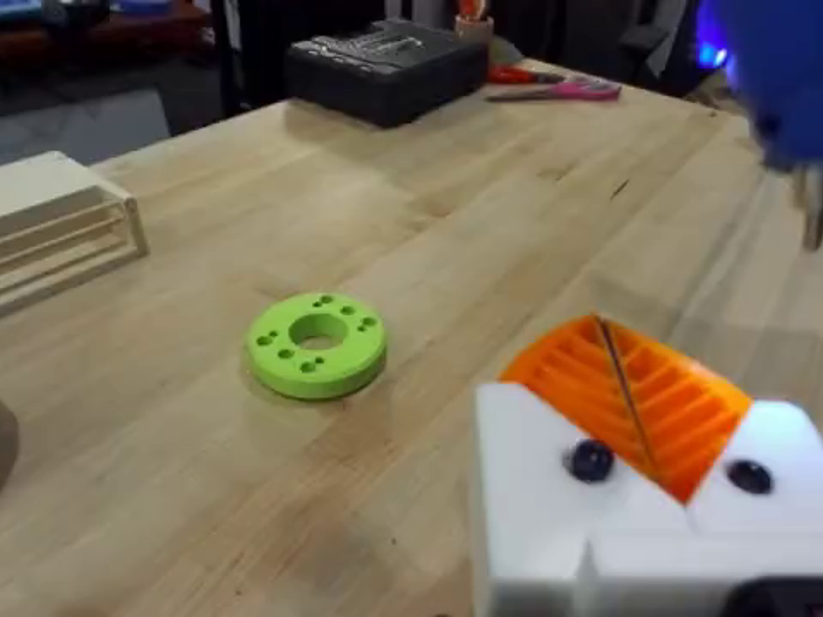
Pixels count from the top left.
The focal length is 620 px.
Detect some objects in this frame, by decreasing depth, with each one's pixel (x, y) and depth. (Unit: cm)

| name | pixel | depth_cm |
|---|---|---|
| orange-handled tool | [511, 76] | 88.2 |
| pink scissors | [578, 88] | 86.7 |
| green round disc | [319, 345] | 42.3 |

